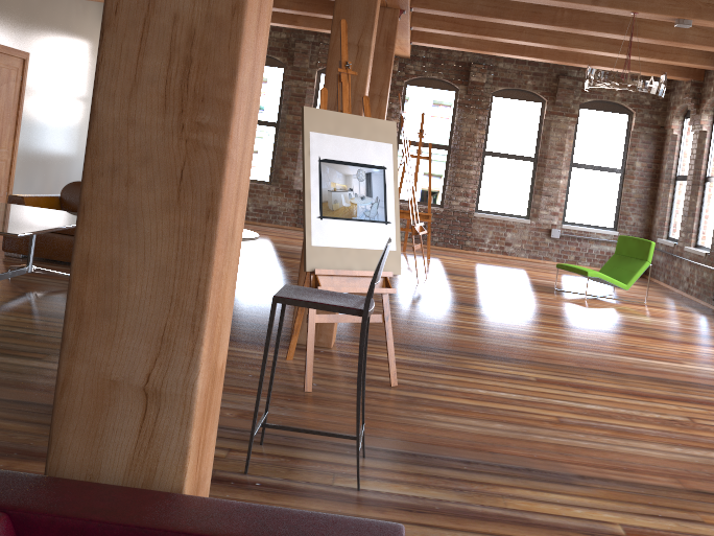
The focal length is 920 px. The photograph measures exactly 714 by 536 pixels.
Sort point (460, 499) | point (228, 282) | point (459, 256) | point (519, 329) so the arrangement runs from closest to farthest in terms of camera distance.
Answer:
1. point (228, 282)
2. point (460, 499)
3. point (519, 329)
4. point (459, 256)

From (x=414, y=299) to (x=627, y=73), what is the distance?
119 inches

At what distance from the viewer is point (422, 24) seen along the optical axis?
11834 mm

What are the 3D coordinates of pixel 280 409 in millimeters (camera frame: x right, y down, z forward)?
(-384, 706, 4781)

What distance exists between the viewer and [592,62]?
13.2m

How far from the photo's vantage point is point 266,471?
12.6ft

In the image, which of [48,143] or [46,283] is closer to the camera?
[46,283]

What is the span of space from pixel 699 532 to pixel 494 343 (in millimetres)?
3675

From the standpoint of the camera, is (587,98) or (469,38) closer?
(469,38)

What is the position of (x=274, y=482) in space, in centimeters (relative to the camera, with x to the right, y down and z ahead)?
(-32, 84, 375)

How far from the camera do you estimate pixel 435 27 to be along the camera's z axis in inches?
466

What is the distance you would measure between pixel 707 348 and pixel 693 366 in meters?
1.13

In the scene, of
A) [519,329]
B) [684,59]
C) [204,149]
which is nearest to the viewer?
[204,149]

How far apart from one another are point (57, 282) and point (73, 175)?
7.47 metres

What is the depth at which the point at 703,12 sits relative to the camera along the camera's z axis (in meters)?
8.80

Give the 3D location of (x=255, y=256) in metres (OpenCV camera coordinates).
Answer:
(-1.20, -0.14, 11.11)

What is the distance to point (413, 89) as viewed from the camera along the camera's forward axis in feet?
50.6

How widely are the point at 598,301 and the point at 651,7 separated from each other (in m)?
3.71

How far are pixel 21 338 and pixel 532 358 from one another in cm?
355

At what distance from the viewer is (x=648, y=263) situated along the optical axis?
11290 mm

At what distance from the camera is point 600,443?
487cm

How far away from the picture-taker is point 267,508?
1.88 meters

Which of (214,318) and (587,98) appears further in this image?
(587,98)
